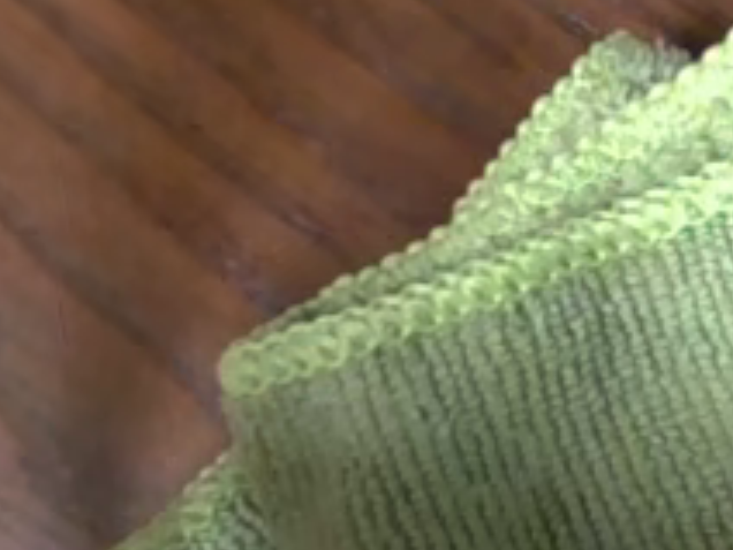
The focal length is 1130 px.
- Which is at a greater distance from the camera, the surface at (x=12, y=188) or the surface at (x=527, y=548)?
= surface at (x=12, y=188)
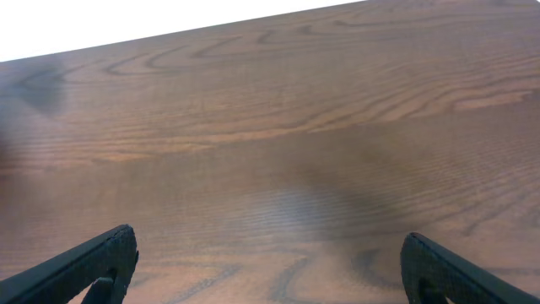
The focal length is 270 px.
- Which is at a greater distance from the camera, the surface at (x=456, y=212) or the surface at (x=36, y=98)?
= surface at (x=36, y=98)
